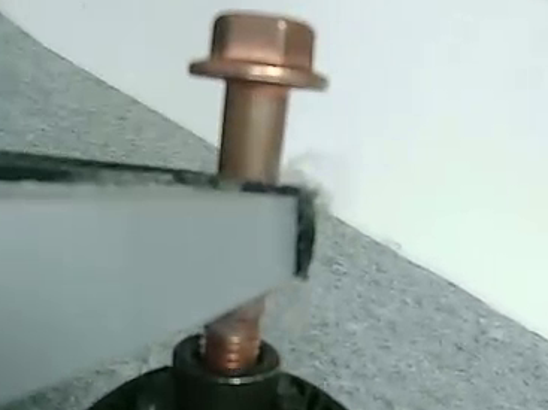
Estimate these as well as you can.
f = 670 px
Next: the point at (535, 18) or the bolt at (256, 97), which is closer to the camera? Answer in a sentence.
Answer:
Comparing how far the point at (535, 18) and the bolt at (256, 97) are from the camera, the nearer is the bolt at (256, 97).
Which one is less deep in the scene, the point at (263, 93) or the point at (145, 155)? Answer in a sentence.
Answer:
In the depth comparison of the point at (263, 93) and the point at (145, 155), the closer one is the point at (263, 93).
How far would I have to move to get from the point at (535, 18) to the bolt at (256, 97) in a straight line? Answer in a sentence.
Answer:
From the point at (535, 18) to the bolt at (256, 97) it is 384 millimeters.
